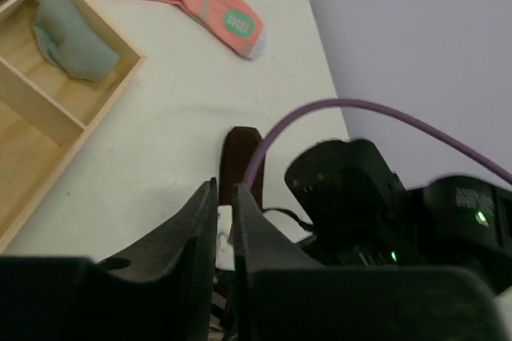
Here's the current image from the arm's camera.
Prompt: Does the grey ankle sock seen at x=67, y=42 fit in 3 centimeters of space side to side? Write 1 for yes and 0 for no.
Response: 0

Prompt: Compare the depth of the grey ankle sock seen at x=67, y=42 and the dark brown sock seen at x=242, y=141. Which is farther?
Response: The dark brown sock

